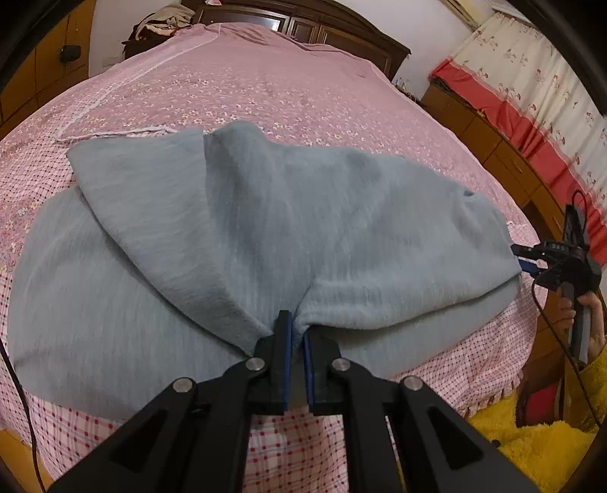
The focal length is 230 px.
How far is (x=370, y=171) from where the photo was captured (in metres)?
0.193

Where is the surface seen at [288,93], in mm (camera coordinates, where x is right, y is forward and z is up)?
(-14, 364, 306)

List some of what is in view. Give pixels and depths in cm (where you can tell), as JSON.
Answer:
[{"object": "bed", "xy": [288, 87], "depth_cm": 39.7}, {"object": "yellow sleeve", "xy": [595, 383]}]

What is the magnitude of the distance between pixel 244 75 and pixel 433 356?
1.894 ft

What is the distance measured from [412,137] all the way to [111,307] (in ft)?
1.904

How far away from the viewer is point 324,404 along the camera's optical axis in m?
0.063

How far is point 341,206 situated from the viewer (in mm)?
167

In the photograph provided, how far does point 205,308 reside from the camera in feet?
0.359

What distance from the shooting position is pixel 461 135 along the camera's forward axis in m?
1.690

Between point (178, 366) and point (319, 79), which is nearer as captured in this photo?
point (178, 366)

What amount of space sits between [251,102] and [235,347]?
32.8 centimetres

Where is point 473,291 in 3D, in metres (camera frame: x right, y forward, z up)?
(0.159, 0.161, -0.032)

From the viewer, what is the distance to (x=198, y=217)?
132 mm

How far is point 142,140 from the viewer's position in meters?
0.163

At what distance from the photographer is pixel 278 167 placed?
0.168 m

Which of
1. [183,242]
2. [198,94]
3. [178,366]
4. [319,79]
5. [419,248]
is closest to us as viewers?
[178,366]

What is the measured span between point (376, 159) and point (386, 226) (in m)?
0.087

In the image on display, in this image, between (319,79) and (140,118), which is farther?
(319,79)
